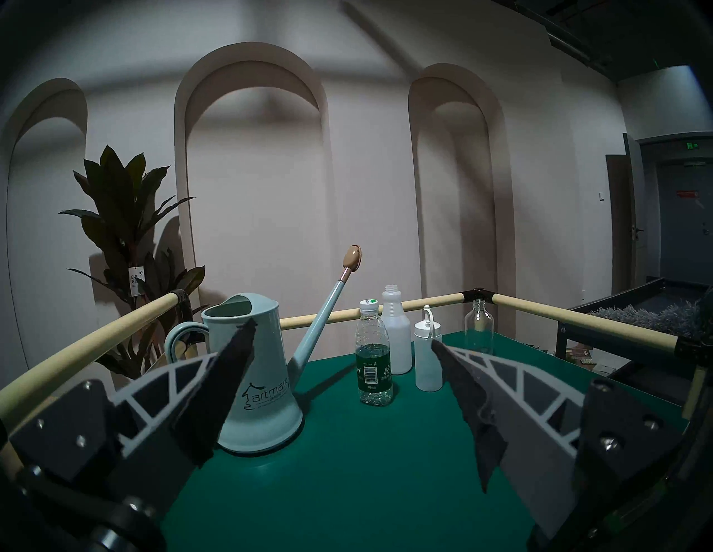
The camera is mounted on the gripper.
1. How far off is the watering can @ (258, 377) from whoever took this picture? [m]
0.365 meters.
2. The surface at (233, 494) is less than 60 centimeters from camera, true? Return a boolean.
True
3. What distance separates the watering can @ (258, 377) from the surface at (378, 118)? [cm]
160.0 centimeters.
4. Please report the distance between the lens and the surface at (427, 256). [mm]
1917 millimeters.
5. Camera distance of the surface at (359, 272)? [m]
1.569 meters.
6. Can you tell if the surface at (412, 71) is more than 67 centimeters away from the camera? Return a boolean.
True
